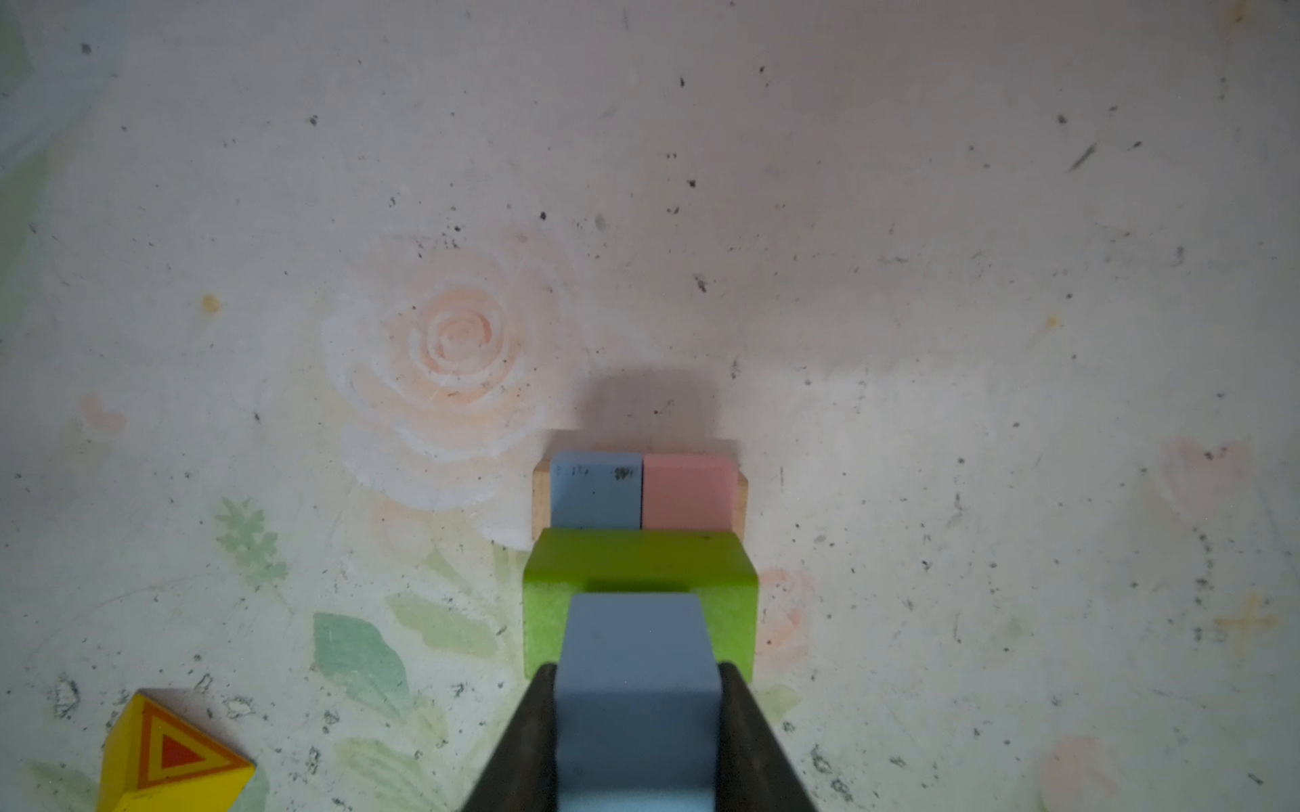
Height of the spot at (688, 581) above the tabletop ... 59 mm
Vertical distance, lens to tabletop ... 166 mm
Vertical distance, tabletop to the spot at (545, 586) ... 60 mm
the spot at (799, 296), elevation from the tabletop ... 0 mm
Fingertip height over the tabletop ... 83 mm
